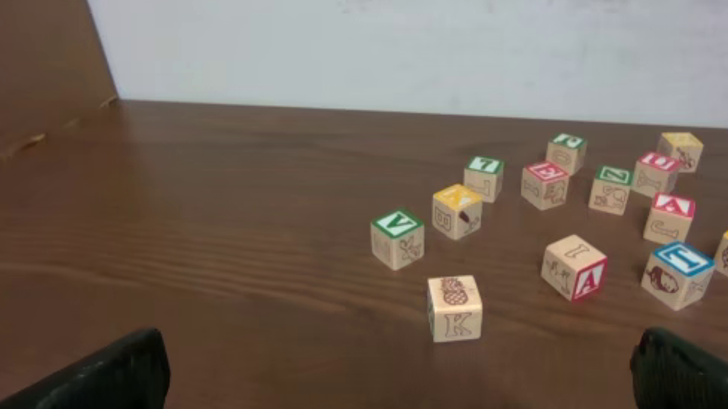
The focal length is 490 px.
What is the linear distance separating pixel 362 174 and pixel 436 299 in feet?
0.733

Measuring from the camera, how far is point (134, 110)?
690 millimetres

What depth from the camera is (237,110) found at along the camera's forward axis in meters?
0.668

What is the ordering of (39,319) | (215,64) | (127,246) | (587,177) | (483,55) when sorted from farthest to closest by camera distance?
(215,64), (483,55), (587,177), (127,246), (39,319)

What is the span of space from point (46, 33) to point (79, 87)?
77mm

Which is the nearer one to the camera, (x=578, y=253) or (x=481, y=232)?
(x=578, y=253)

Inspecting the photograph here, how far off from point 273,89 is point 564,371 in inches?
20.53

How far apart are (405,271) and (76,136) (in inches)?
19.20

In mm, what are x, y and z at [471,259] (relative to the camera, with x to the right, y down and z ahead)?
(85, 43, 377)

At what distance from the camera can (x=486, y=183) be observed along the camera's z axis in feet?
1.414

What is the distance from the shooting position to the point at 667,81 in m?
0.532

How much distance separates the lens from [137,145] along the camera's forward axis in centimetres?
59.4

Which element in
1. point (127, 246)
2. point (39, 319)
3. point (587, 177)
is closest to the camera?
point (39, 319)

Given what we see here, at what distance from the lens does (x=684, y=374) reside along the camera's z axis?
0.245 feet

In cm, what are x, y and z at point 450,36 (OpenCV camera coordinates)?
(10.4, -20.2, 56.8)

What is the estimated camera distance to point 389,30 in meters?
0.584

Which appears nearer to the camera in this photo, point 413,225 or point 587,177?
point 413,225

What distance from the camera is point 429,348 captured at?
309 millimetres

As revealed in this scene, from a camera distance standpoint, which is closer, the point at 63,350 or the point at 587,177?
the point at 63,350

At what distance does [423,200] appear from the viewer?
0.451 metres

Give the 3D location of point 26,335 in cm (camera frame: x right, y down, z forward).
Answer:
(-22.9, 8.9, 34.6)

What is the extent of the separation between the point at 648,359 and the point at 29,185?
59.9 centimetres

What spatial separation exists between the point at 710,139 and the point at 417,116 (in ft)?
1.114
